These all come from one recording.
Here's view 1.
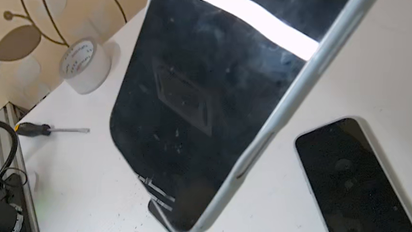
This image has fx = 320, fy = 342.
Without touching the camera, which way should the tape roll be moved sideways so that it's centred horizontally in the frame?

right

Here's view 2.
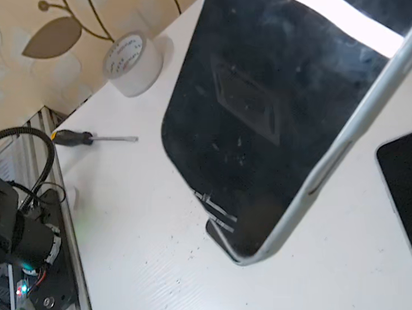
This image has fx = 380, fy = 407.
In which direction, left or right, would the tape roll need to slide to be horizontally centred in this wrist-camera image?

right

